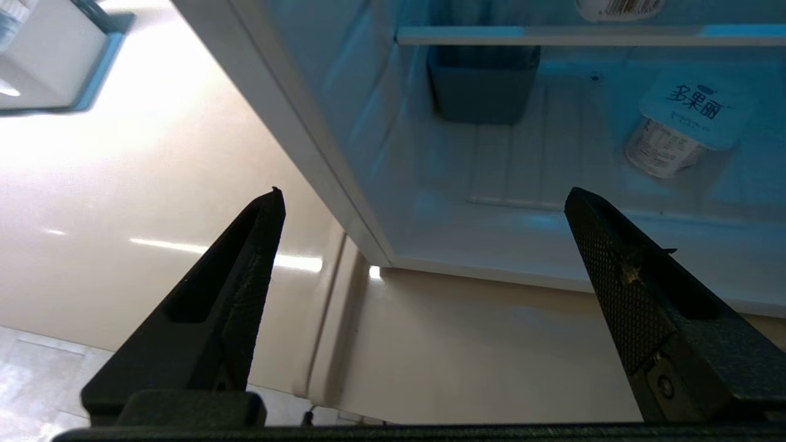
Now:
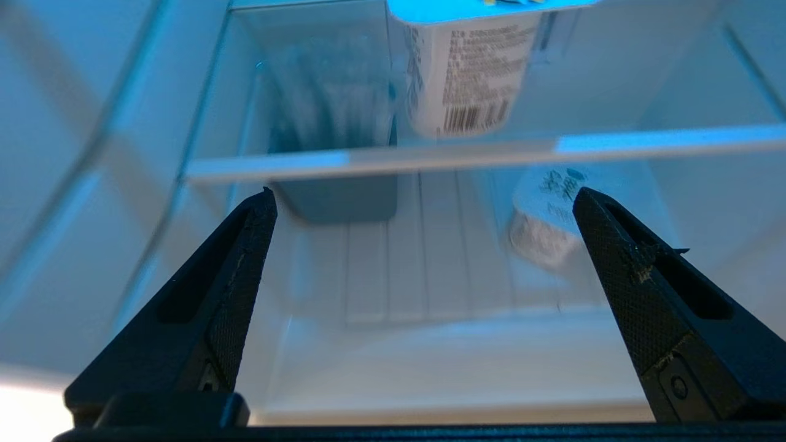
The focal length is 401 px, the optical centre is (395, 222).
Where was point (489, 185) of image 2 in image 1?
[613, 104]
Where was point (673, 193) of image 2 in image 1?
out of view
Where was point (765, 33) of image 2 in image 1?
out of view
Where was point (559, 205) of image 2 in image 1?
[684, 114]
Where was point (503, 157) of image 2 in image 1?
[650, 39]
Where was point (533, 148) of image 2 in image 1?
[679, 34]
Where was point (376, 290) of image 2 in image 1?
[496, 178]
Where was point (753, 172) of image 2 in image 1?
out of view
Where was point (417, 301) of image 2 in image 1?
[531, 191]
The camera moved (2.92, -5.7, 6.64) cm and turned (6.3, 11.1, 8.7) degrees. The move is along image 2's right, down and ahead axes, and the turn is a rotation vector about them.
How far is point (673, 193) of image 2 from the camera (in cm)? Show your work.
In image 1: out of view, so can't triangulate
Depth ≈ 28.9 cm
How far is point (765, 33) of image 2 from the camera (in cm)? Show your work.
In image 1: out of view, so can't triangulate
Depth ≈ 20.8 cm
